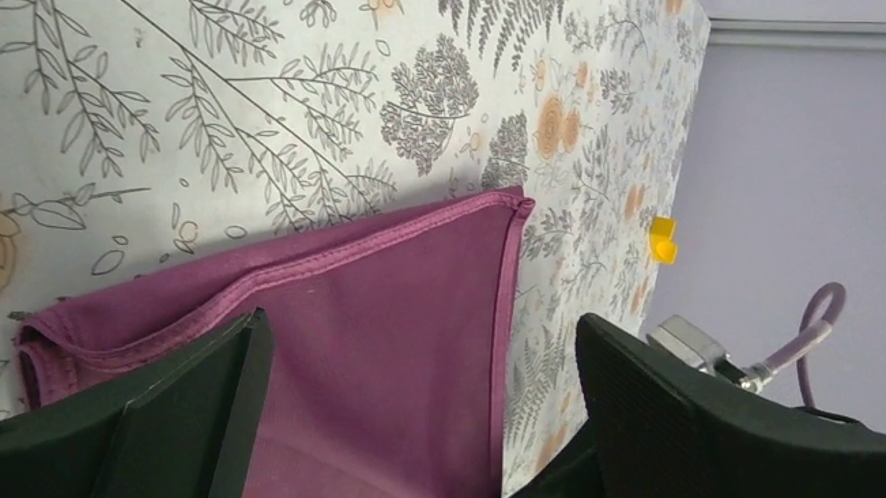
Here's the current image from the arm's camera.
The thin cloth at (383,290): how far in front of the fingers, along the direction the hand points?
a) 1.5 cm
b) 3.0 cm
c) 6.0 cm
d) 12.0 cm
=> c
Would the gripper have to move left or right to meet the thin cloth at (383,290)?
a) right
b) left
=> b
